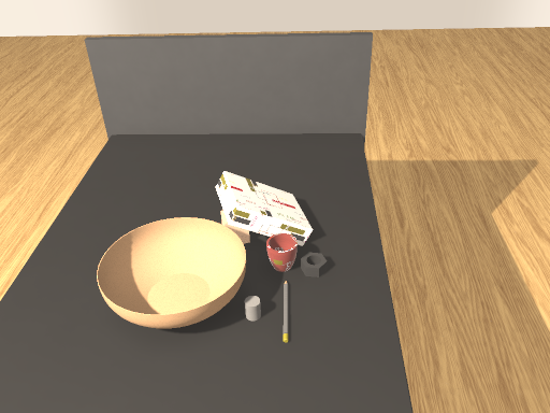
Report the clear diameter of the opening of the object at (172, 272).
~22.4 centimetres
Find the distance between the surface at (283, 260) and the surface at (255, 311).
~10.9 centimetres
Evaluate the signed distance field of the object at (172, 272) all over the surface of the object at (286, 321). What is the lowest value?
~7.3 centimetres
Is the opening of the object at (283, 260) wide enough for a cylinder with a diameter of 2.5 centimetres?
yes
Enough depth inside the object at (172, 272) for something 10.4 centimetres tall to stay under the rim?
no
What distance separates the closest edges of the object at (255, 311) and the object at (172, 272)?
~1.7 centimetres
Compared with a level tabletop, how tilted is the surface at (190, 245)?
~42°
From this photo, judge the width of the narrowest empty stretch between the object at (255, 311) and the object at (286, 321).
~3.4 centimetres
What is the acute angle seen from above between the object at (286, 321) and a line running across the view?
~89°
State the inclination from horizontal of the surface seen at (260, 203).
~31°
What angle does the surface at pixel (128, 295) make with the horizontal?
~31°
